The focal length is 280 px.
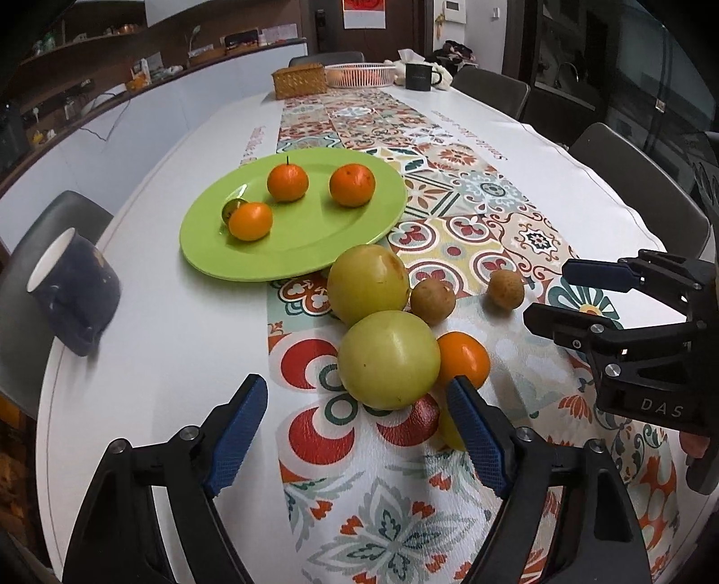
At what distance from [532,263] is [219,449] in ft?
0.829

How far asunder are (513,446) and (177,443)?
0.105 metres

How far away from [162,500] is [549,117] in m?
2.597

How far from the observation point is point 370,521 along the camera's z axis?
0.108m

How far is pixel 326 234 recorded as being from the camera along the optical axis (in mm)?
223

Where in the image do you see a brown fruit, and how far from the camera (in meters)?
(432,301), 0.159 meters

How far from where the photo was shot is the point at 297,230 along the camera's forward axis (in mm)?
230

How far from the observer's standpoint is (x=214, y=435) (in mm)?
74

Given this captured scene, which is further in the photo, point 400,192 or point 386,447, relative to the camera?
point 400,192

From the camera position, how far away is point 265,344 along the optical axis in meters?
0.172

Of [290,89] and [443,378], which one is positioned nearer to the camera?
[443,378]

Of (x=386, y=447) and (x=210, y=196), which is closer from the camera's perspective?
(x=386, y=447)

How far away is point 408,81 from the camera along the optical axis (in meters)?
0.657

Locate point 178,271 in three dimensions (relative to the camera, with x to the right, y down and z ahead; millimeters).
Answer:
(-166, -32, 219)

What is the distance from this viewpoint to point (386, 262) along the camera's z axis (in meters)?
0.148

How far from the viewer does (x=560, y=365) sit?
0.150 m

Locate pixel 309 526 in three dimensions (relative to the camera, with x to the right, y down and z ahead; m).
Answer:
(-0.024, 0.113, 0.107)

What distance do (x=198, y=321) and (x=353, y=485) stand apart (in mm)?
156
